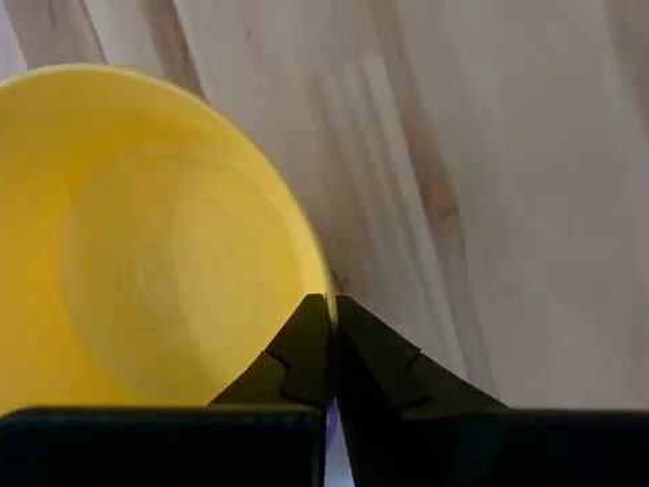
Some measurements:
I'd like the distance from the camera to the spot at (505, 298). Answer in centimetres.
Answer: About 22.6 cm.
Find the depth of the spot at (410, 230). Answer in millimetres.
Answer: About 223 mm.
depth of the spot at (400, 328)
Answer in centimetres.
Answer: About 23.3 cm.
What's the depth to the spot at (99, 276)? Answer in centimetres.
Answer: About 13.6 cm.
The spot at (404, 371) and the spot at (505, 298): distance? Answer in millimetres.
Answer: About 175 mm.
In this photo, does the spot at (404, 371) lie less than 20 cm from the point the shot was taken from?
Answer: Yes.
